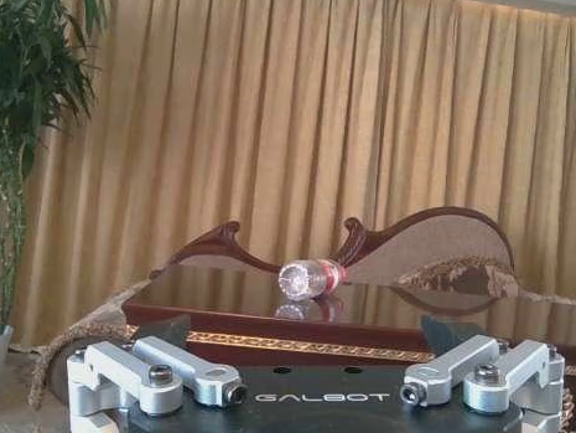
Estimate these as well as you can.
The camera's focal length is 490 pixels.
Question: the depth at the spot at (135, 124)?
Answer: Roughly 2.71 meters

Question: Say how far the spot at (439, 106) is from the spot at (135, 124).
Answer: Roughly 1.77 meters

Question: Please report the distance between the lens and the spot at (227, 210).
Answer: Roughly 2.77 meters

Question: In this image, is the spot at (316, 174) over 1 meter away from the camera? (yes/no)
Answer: Yes

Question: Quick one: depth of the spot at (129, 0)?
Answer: Roughly 2.70 meters

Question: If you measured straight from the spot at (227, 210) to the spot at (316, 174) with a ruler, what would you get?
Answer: Roughly 0.55 meters

